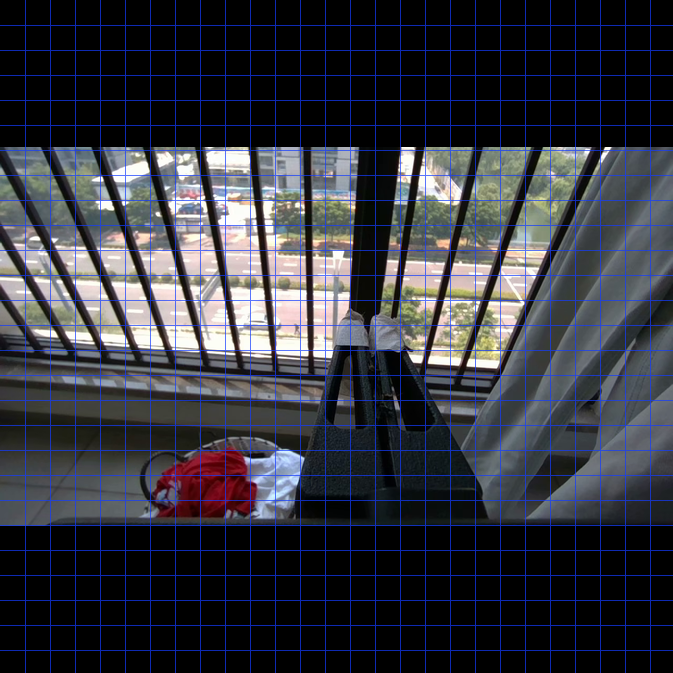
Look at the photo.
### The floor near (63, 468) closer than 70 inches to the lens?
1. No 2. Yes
2. Yes

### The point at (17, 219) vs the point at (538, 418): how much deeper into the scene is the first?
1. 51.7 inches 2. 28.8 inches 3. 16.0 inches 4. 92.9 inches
3. 16.0 inches

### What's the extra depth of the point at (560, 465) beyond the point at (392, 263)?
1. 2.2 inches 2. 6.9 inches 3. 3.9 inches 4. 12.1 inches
4. 12.1 inches

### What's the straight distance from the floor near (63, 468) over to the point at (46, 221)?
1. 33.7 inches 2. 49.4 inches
1. 33.7 inches

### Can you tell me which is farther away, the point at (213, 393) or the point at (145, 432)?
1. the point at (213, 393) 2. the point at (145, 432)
2. the point at (145, 432)

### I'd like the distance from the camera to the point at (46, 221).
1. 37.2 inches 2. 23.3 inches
1. 37.2 inches

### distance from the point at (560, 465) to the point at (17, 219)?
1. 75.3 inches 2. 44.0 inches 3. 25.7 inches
1. 75.3 inches

